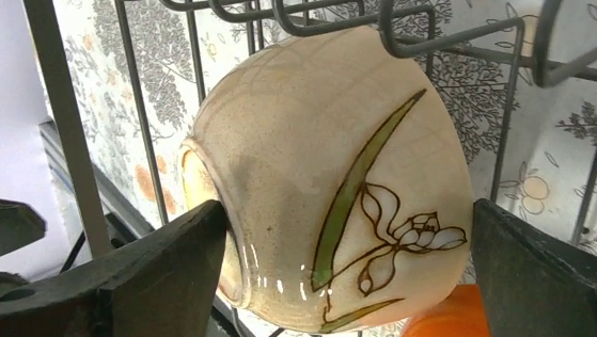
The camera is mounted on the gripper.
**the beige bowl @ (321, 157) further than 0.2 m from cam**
Nope

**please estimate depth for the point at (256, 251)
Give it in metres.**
Roughly 0.134 m

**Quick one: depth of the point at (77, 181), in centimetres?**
Roughly 21.5 cm

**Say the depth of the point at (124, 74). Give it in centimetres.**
Roughly 41.5 cm

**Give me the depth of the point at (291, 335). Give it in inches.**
Roughly 14.4 in

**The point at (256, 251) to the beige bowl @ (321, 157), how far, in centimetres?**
Roughly 3.3 cm

